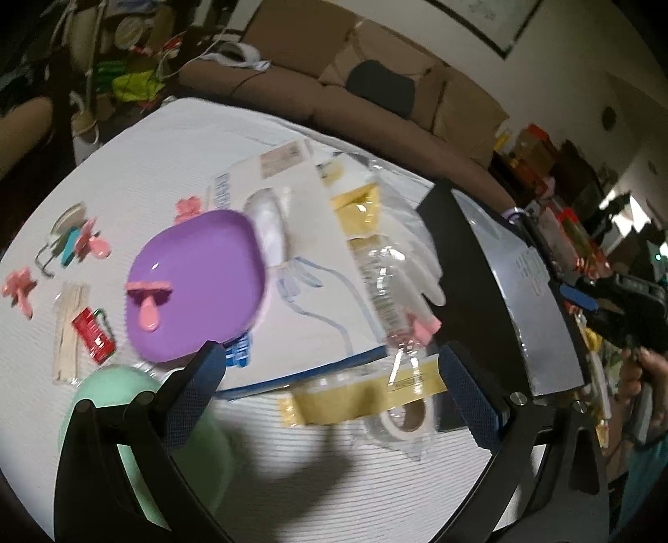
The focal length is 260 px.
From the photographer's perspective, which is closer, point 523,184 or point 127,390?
point 127,390

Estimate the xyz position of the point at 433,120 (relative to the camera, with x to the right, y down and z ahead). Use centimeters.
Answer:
(61.8, -92.0, 130.7)

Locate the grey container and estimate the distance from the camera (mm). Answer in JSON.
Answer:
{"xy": [526, 284], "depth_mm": 425}

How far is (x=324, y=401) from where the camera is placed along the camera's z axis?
0.165 m

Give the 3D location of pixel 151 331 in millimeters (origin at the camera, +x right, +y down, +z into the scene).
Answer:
(-144, 48, 167)

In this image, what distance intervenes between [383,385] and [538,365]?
0.403 meters

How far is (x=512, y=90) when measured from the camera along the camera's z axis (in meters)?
1.258

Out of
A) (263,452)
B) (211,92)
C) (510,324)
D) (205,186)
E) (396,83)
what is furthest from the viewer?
(396,83)

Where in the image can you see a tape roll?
(400, 422)

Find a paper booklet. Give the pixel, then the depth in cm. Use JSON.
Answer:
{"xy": [301, 233], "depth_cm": 20.7}

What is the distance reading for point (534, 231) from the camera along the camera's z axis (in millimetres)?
468

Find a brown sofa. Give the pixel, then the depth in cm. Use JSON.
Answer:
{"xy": [334, 100], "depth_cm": 92.3}

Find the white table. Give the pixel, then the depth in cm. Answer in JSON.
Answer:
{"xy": [166, 146], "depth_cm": 31.4}

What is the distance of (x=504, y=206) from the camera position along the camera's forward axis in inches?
46.94

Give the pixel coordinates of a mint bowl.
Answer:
(112, 384)

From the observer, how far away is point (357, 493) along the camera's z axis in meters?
0.158

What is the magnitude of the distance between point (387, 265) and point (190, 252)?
0.176m

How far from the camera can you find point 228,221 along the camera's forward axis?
0.213 meters

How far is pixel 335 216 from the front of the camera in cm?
20.8

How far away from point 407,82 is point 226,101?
0.965 meters

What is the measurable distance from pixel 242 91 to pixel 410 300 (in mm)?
965

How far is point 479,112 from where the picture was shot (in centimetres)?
123.9
